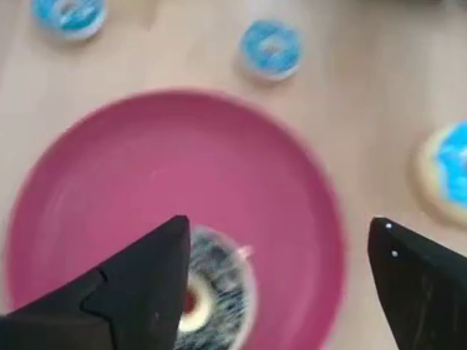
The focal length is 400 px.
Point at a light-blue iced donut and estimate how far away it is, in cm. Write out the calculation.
Position in the image: (69, 10)
Edges: (31, 7), (105, 7)
Apparent span = 105 - 31 = 74 px
Physical span ≈ 5.0 cm
Depth = focal length * physical span / apparent span = 400 * 5.0 / 74 = 27.0 cm
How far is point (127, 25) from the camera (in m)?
0.314
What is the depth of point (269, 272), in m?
0.262
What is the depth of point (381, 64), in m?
0.351
